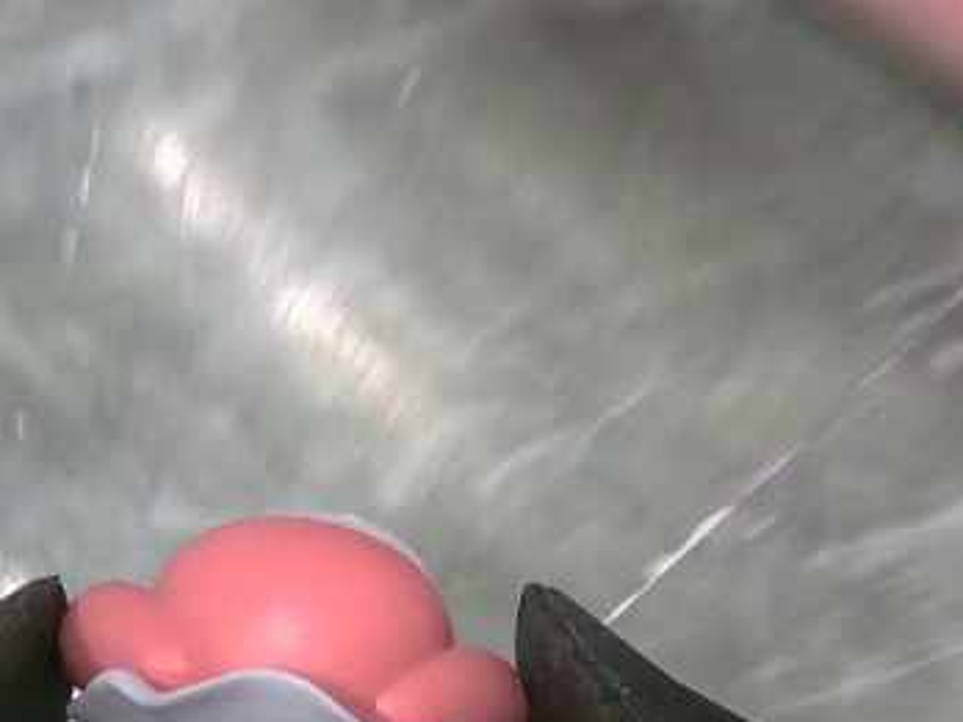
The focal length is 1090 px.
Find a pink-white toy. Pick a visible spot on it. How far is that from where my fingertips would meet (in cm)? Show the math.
Where the fingertips would meet: at (292, 614), depth ≈ 14.9 cm
Pink-white toy: at (289, 690), depth ≈ 11.9 cm
Ahead = object depth − fingertip depth = 11.9 − 14.9 = -3.0 cm
Right of the fingertips ≈ 0.1 cm
Down from the fingertips ≈ 0.5 cm
Straight-line distance = √(ahead² + right² + down²) = √((-3.0)² + 0.1² + 0.5²) = 3.0 cm
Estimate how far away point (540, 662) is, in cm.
13.1
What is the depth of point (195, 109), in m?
0.26
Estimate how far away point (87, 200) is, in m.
0.26
